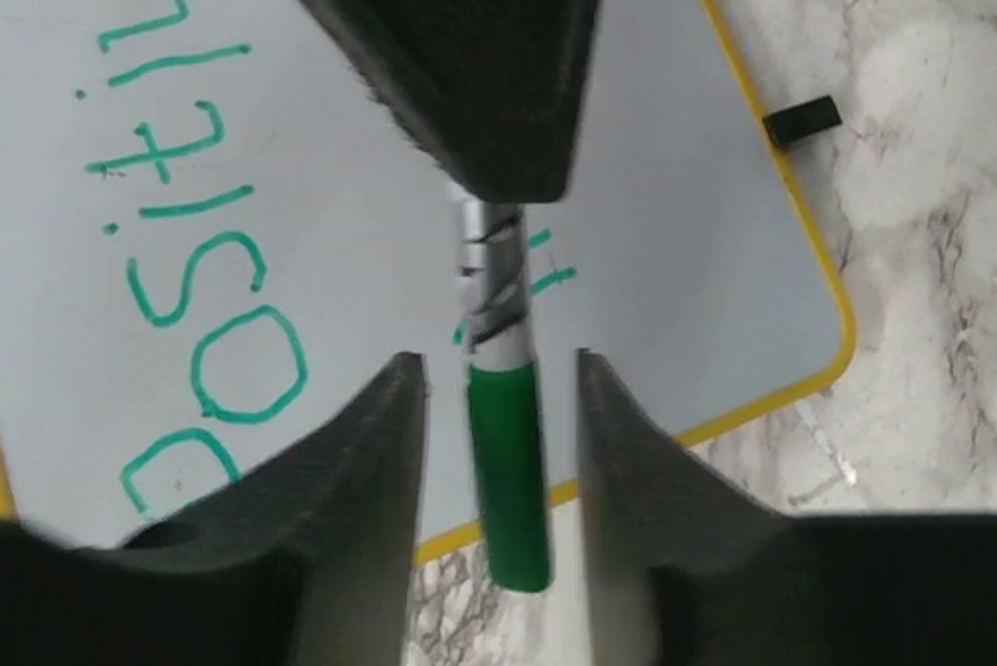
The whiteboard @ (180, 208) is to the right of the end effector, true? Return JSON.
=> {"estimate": false}
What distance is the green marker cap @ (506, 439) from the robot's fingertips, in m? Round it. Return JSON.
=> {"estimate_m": 0.02}
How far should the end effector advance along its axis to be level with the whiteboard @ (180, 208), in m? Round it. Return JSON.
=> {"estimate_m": 0.09}
